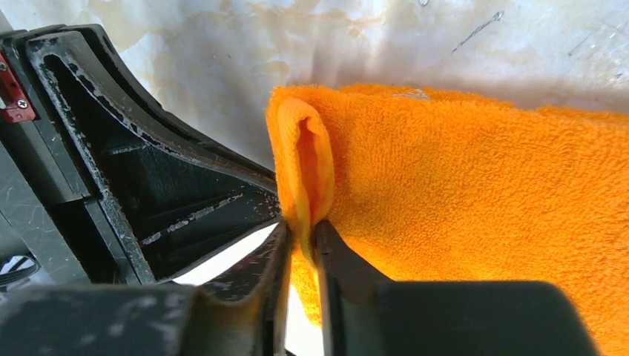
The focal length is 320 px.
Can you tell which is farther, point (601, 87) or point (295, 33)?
point (295, 33)

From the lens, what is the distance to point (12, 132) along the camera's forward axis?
0.090 metres

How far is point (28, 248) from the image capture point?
0.108 metres

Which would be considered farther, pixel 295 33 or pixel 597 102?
pixel 295 33

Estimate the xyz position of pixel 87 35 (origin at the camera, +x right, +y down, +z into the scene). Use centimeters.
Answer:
(-8.5, -5.4, 11.8)

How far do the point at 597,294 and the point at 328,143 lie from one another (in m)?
0.110

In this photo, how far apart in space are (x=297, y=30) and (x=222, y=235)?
0.097 metres

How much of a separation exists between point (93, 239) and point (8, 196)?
0.028 metres

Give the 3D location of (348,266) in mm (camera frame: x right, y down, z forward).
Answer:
(9, 24, 88)

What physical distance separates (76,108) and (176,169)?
1.48 inches

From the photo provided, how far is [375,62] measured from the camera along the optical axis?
12.9 centimetres

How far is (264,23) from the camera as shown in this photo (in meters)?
0.141

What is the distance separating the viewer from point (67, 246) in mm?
103

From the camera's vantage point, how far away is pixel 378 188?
0.426 feet

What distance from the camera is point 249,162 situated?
0.511 ft

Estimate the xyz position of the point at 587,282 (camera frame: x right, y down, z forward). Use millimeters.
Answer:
(96, 36, 112)

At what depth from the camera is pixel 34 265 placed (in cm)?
11.0

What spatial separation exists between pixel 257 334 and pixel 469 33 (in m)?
0.115

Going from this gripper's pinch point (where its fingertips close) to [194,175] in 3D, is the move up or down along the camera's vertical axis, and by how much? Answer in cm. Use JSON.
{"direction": "up", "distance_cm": 2.2}

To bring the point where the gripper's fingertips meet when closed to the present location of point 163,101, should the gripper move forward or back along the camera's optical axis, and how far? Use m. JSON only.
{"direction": "forward", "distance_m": 0.044}

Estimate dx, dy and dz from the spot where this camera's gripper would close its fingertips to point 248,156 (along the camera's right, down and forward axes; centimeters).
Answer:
(-3.5, -3.4, 3.7)

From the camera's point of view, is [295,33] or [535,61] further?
[295,33]

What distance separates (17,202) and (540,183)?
0.165 metres

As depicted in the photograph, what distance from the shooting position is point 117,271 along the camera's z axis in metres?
0.120

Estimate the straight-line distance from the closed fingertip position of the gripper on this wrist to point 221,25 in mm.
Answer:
102
